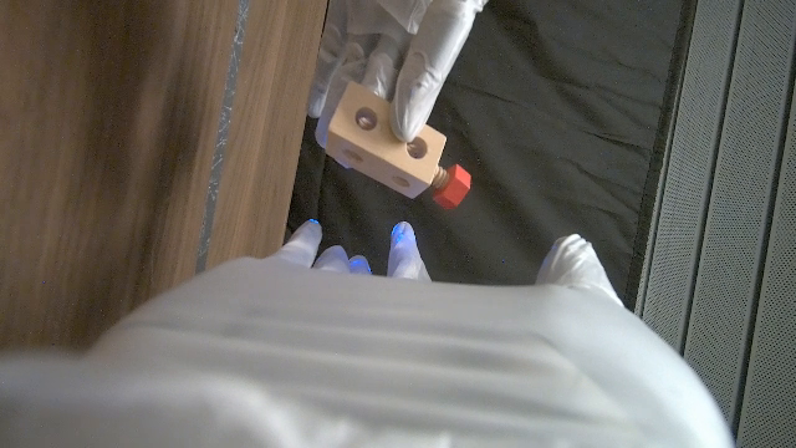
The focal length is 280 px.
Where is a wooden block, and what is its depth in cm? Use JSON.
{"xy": [363, 143], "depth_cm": 14.4}
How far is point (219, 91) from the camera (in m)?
0.28
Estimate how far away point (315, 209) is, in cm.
56.3
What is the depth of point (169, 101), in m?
0.23
